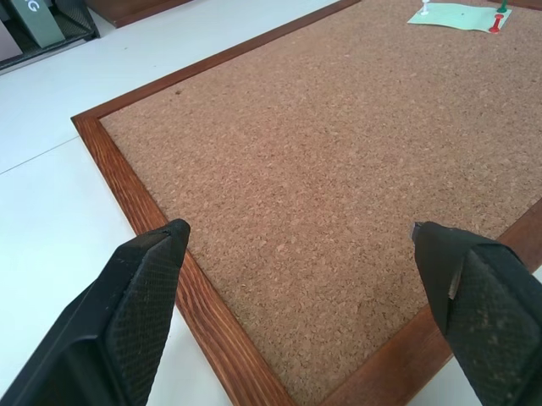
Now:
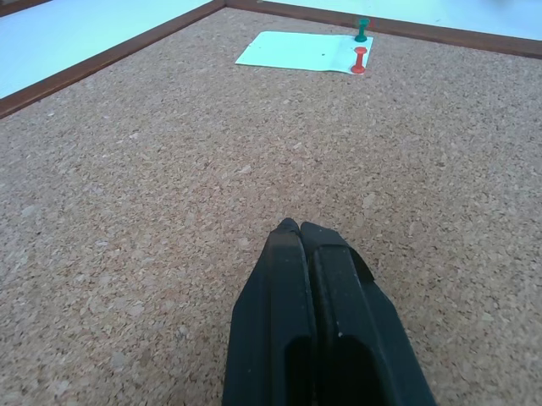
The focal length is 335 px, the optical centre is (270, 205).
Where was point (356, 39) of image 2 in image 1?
[498, 10]
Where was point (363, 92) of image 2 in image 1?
[494, 43]
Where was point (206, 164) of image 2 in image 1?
[390, 71]
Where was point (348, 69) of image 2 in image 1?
[487, 29]
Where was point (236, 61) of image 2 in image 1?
[407, 21]
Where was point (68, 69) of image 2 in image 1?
[297, 19]
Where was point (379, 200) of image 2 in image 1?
[489, 93]
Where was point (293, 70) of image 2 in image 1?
[446, 28]
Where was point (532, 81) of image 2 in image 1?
out of view
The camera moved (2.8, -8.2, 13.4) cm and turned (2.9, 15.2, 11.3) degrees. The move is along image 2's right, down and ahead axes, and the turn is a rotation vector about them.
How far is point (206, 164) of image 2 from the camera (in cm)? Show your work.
Same point in image 1: (390, 71)
Lens distortion: small
With the camera's turn undone = (390, 71) rotated by (-2.9, -15.2, -11.3) degrees = (271, 85)
Parallax in y = 85 - 164 = -79 px
Pixels from centre = 85 - 205 = -120 px
Depth = (focal length × move down - pixels from centre × move ahead) / parallax = (335 × (-8.2) - (-120) × 13.4) / (-79) = (-2747 - (-1608)) / (-79) = -1139 / (-79) = 14.4 cm
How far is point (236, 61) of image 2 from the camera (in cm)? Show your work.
Same point in image 1: (407, 21)
Lens distortion: small
With the camera's turn undone = (407, 21) rotated by (-2.9, -15.2, -11.3) degrees = (277, 39)
Parallax in x = 277 - 236 = 41 px
Pixels from centre = 277 - 270 = 7 px
Depth = (focal length × move right - pixels from centre × move ahead) / parallax = (335 × 2.8 - 7 × 13.4) / 41 = (938 - 93.8) / 41 = 844.2 / 41 = 20.6 cm
